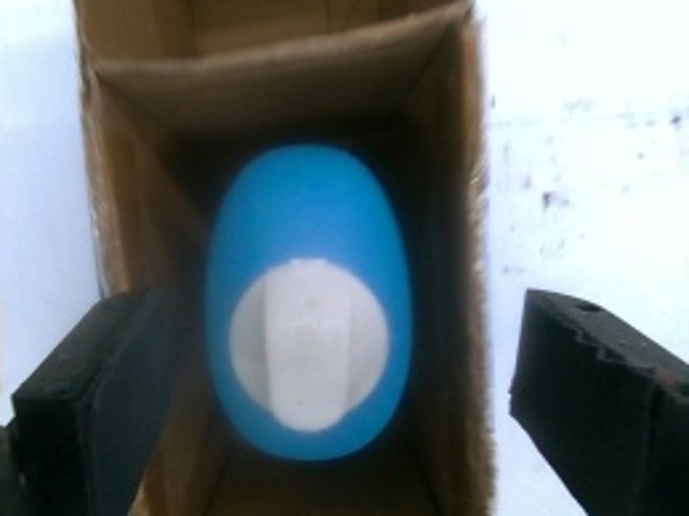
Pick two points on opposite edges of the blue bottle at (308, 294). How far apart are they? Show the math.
Physical size ≈ 7.8 cm
Edges: (308, 147), (308, 458)
Size in pixels = 458 - 147 = 311 px
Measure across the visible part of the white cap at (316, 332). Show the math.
Physical size ≈ 3.3 cm
Edges: (252, 398), (364, 285)
Size in pixels = sqrt((364 - 252)^2 + (398 - 285)^2) = 159 px
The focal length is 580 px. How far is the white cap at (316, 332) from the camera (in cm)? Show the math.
Depth = focal length * physical size / size in pixels = 580 * 3.3 / 159 = 12.0 cm
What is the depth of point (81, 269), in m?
0.321
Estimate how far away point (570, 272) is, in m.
0.301
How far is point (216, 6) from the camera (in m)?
0.298
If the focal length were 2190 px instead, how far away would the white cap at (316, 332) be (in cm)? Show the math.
Depth = focal length * physical size / size in pixels = 2190 * 3.3 / 159 = 45.5 cm
